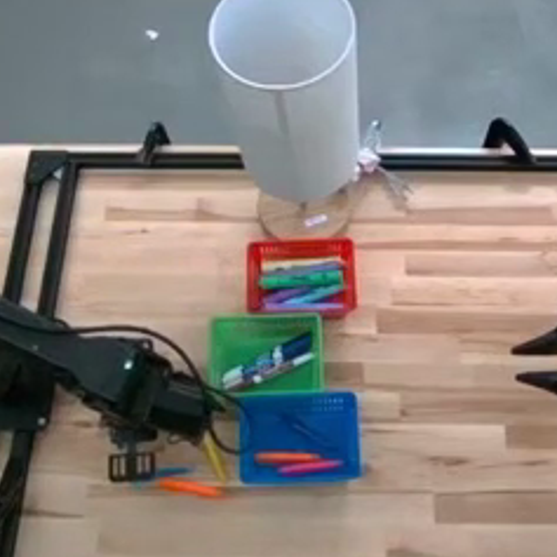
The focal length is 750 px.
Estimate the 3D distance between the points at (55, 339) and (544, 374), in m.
0.541
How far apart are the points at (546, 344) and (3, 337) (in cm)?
60.0
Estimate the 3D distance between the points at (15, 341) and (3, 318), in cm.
2.5
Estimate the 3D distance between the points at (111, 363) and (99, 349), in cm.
1.9
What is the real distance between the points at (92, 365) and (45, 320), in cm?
6.7
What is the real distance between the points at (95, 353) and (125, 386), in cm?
4.8
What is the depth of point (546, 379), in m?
0.871
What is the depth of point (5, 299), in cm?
70.3
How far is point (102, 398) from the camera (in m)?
0.775
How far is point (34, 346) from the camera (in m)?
0.720
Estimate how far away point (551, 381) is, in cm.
87.6
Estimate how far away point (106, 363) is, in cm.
77.3
